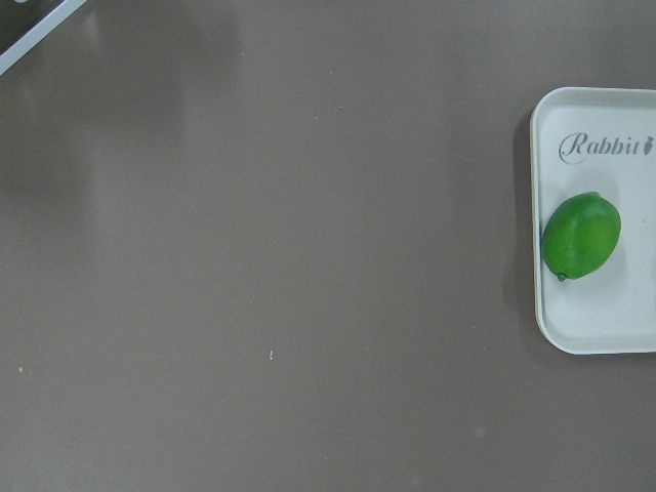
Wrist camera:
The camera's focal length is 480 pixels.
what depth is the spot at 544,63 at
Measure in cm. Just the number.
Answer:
40.9
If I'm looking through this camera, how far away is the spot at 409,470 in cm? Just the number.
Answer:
37.6
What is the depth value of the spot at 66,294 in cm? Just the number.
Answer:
36.1
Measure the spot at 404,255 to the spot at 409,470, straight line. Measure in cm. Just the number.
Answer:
17.0
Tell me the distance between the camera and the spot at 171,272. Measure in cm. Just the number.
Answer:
36.9
